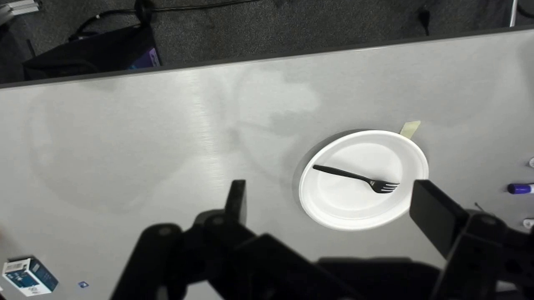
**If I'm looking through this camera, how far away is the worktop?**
0.534 m

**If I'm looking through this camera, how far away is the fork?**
0.539 m

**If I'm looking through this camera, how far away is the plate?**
0.530 m

